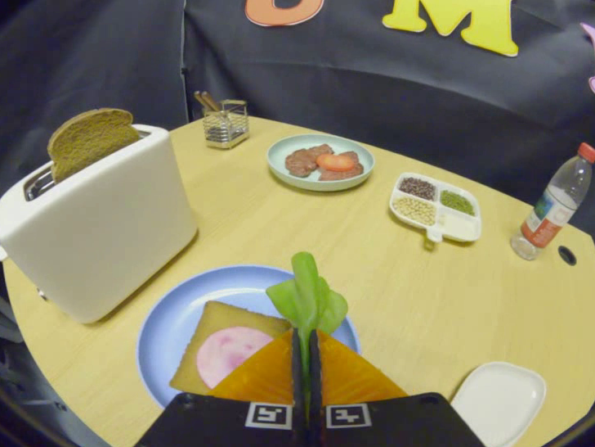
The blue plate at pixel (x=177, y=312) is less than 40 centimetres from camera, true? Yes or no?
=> Yes.
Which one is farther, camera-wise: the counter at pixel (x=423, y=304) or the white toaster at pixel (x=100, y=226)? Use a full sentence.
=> Between the counter at pixel (x=423, y=304) and the white toaster at pixel (x=100, y=226), the object deeper in the scene is the counter.
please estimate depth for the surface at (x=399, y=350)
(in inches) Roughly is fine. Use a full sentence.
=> In this image, the depth of the surface at (x=399, y=350) is roughly 9 inches.
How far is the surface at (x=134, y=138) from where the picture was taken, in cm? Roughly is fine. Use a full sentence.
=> From the lens, the surface at (x=134, y=138) is about 21 centimetres away.
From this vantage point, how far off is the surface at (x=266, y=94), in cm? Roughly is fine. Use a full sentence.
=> From the viewpoint of this photo, the surface at (x=266, y=94) is 73 centimetres away.
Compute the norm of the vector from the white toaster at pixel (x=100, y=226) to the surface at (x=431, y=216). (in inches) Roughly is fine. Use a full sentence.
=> The direct distance between the white toaster at pixel (x=100, y=226) and the surface at (x=431, y=216) works out to 17 inches.
